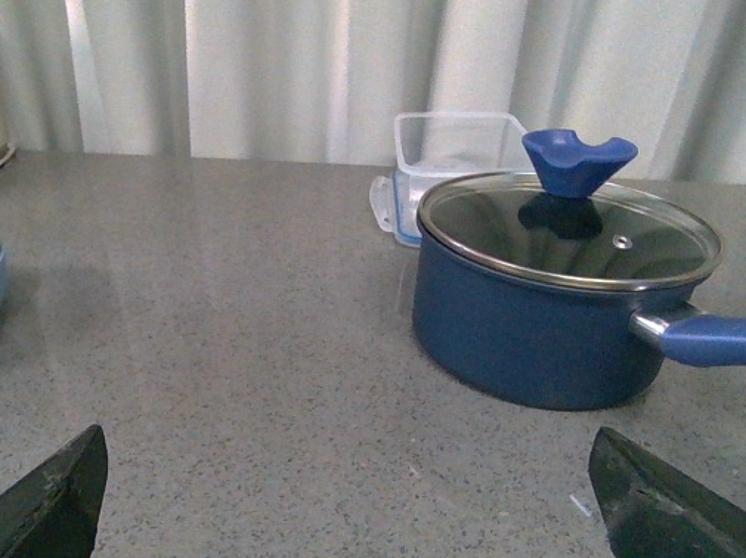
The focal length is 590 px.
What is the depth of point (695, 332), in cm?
28.0
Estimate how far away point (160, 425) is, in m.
0.335
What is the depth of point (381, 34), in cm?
67.5
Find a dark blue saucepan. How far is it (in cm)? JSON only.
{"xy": [556, 287], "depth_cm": 30.0}
